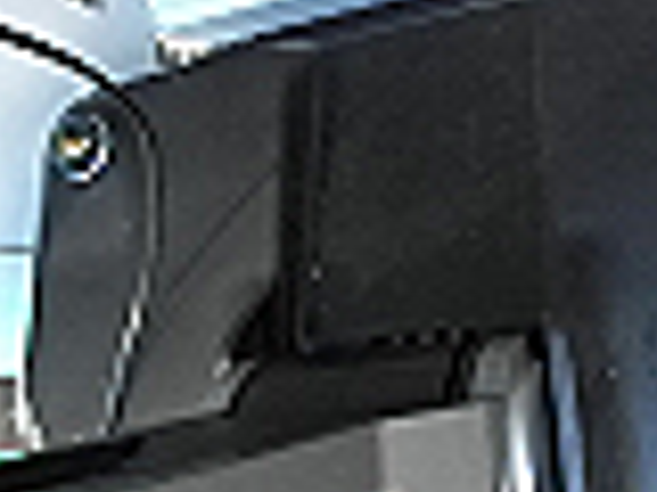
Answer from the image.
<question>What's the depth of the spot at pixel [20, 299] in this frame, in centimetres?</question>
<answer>68.9 cm</answer>
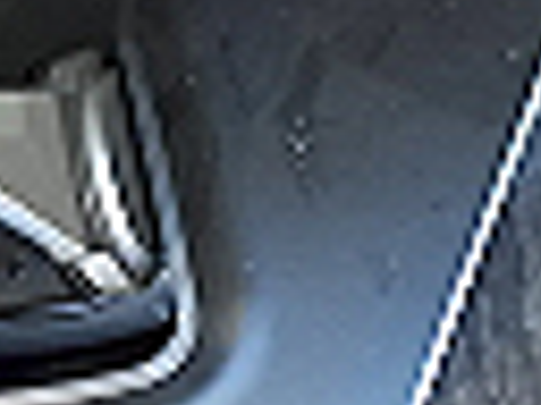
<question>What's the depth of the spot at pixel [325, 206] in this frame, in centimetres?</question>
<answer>39.8 cm</answer>
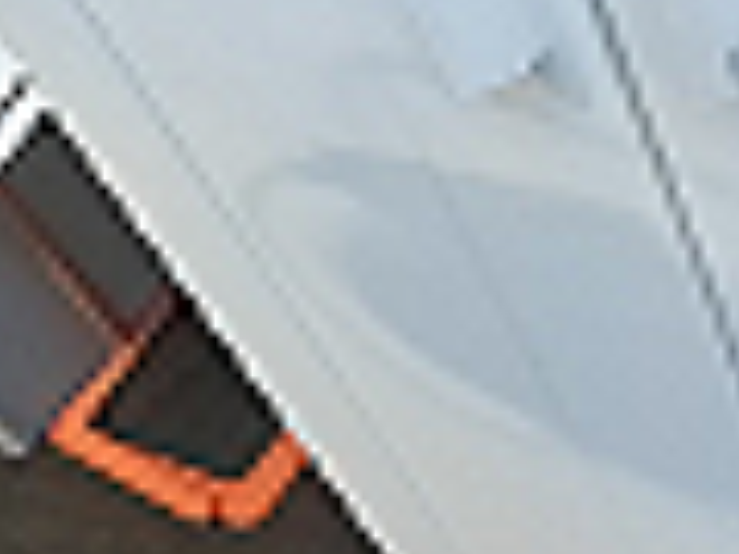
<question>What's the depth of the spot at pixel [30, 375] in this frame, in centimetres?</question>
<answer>171.8 cm</answer>
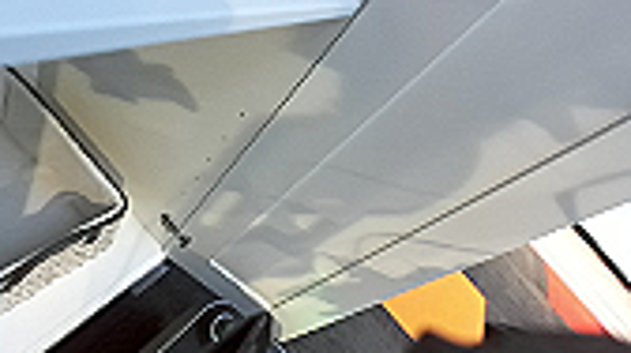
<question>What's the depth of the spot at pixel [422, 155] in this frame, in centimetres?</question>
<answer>46.3 cm</answer>
